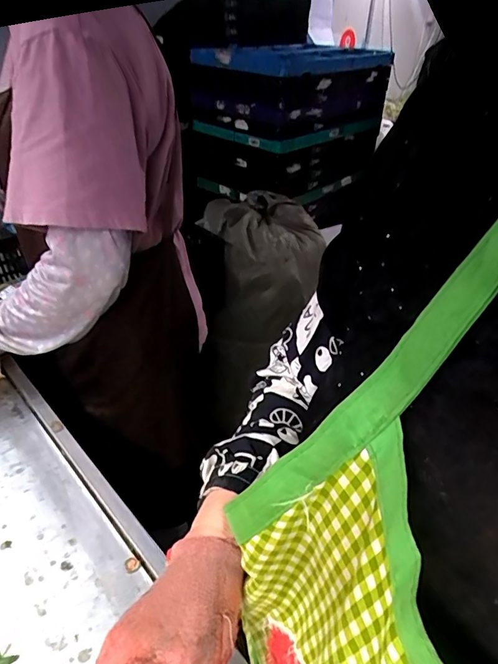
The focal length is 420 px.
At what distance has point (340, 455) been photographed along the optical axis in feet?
0.679

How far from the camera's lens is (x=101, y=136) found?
0.471 m

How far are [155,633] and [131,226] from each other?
408 mm

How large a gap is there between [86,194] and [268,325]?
0.838 metres

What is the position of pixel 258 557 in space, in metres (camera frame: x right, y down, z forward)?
(0.005, 0.128, 0.242)

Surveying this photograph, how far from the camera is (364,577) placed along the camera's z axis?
18.4 centimetres

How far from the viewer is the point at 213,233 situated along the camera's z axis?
3.881ft

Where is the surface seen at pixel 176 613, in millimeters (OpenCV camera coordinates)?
(-43, 165, 249)

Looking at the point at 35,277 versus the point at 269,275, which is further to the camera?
the point at 269,275

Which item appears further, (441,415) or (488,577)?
(441,415)

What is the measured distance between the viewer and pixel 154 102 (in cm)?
54.0

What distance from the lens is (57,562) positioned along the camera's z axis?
1.545 feet

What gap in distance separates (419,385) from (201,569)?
0.184 metres

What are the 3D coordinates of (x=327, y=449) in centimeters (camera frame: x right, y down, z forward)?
(3.8, 5.7, 20.7)

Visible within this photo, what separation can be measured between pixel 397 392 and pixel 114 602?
409 mm

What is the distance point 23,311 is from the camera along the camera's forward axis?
0.545 m

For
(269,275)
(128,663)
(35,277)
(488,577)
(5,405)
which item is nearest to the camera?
(488,577)

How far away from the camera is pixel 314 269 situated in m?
1.273

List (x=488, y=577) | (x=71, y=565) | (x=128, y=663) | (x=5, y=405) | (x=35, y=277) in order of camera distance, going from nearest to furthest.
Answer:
1. (x=488, y=577)
2. (x=128, y=663)
3. (x=71, y=565)
4. (x=35, y=277)
5. (x=5, y=405)

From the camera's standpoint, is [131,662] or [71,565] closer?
[131,662]

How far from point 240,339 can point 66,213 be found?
0.848 meters

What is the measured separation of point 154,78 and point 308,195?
943 millimetres

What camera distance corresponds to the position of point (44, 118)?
0.439 metres
